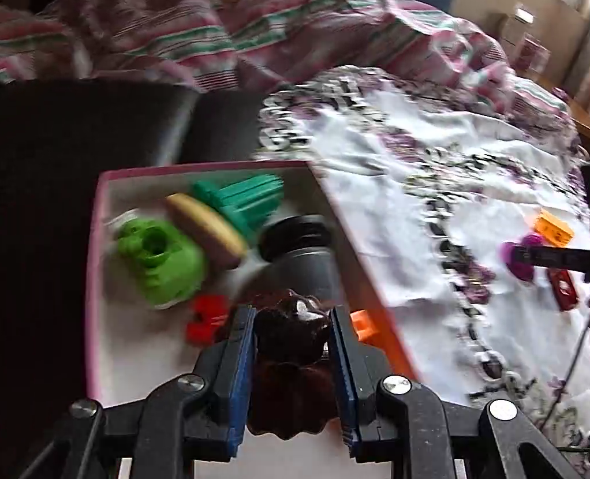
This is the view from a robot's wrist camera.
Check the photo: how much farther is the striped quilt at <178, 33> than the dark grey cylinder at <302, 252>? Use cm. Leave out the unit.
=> 30.3
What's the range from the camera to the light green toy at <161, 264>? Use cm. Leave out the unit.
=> 21.1
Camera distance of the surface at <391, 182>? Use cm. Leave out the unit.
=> 38.6
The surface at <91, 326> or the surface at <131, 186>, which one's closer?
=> surface at <91, 326>
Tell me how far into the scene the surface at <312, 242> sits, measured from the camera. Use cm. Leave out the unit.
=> 23.8
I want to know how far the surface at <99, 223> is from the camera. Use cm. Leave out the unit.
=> 23.3
